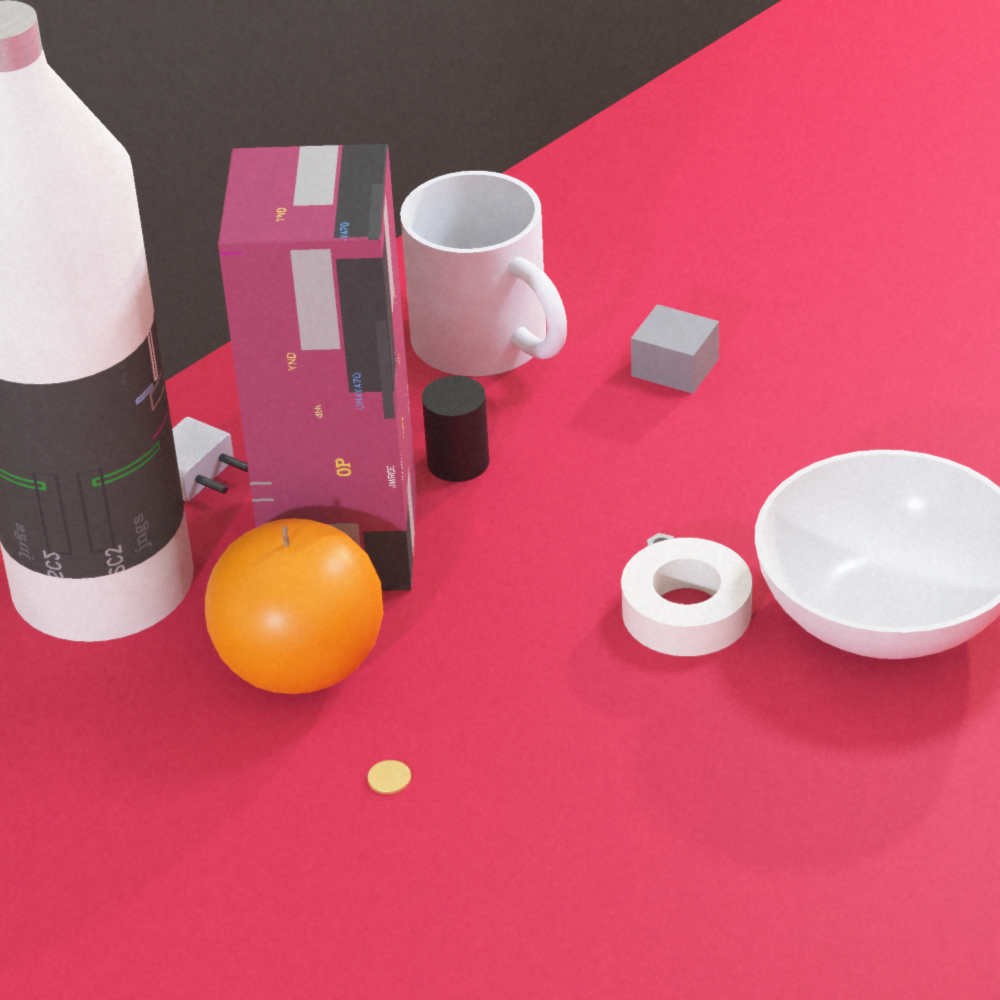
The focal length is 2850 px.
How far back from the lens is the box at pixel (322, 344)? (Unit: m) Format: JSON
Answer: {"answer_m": 1.26}
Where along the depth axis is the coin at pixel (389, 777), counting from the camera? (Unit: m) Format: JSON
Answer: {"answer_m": 1.26}
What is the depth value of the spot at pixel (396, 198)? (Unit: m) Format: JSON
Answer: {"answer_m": 2.07}
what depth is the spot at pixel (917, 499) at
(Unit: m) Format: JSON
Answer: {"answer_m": 1.35}
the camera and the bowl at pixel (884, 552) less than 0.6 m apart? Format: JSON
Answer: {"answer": false}
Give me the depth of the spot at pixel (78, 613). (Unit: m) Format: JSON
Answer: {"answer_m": 1.33}
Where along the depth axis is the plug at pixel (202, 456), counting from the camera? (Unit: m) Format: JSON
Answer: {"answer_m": 1.41}
